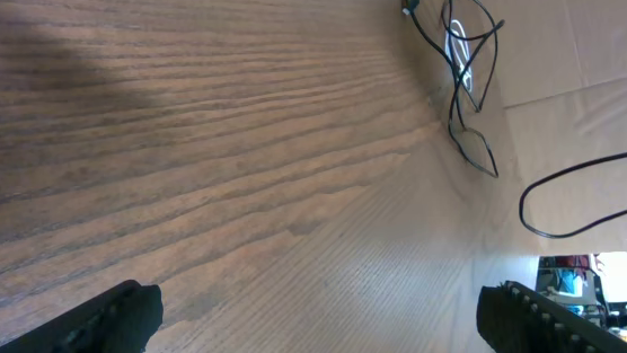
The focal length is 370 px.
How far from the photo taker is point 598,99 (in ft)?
2.596

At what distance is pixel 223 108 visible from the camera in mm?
204

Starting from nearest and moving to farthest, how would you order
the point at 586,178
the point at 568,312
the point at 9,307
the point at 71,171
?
the point at 568,312 → the point at 9,307 → the point at 71,171 → the point at 586,178

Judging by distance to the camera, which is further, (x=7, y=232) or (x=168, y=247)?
(x=168, y=247)

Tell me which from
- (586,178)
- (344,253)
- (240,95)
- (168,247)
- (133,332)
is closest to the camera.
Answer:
(133,332)

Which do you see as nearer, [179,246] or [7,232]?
[7,232]

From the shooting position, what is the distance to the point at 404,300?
0.326 metres

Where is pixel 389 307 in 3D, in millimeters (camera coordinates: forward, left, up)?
(305, -64, -109)

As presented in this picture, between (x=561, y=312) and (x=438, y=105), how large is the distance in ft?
1.498

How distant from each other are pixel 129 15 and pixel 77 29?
1.03 inches

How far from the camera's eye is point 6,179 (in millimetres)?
125

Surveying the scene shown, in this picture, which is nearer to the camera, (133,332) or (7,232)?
(133,332)

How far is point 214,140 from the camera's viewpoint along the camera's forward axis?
0.639 ft

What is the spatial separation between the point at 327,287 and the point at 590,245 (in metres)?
0.956

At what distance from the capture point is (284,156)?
0.236 meters

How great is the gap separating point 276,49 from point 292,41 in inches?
0.84

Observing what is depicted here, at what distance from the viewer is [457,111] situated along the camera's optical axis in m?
0.555

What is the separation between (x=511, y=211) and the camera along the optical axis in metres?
0.756

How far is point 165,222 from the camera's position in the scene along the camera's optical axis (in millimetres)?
166

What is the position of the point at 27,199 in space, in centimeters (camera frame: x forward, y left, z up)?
(12.8, 9.9, -0.8)

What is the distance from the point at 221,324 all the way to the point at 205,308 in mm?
12

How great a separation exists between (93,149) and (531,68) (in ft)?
3.123

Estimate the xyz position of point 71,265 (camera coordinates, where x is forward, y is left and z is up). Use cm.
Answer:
(13.5, 8.8, -3.3)
